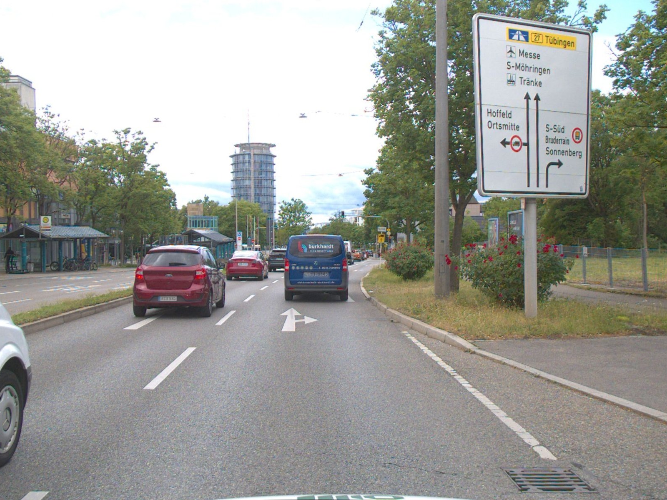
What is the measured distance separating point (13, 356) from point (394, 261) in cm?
2409

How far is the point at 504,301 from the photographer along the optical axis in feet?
48.3

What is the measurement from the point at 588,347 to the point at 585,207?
2474 inches

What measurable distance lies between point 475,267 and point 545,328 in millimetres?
3946

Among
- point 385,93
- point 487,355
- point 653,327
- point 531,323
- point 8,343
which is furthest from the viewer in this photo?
point 385,93

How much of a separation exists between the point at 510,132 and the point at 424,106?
5605 millimetres

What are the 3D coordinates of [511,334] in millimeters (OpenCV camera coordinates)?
(2759, 1255, 10543)

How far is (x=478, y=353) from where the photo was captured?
953 centimetres

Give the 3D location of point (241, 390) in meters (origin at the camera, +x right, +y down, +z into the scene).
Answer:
(-0.98, 1.44, 7.22)

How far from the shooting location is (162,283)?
1385 cm

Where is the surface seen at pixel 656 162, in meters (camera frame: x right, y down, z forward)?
(8.11, -2.10, 17.11)

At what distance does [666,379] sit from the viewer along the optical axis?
7.32 m

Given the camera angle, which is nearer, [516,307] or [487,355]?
[487,355]

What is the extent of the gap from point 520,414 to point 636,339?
4653 millimetres

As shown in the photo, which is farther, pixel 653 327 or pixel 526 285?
pixel 526 285

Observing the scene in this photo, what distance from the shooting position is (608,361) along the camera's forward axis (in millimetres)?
8507

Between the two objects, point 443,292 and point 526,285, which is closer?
point 526,285

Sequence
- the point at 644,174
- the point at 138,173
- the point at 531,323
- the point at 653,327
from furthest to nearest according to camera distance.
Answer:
the point at 138,173, the point at 644,174, the point at 531,323, the point at 653,327

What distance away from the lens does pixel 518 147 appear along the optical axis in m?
12.0

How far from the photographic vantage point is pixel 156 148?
70.4 m

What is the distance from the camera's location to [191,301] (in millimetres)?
13786

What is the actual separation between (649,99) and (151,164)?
62259 millimetres

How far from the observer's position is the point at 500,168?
463 inches
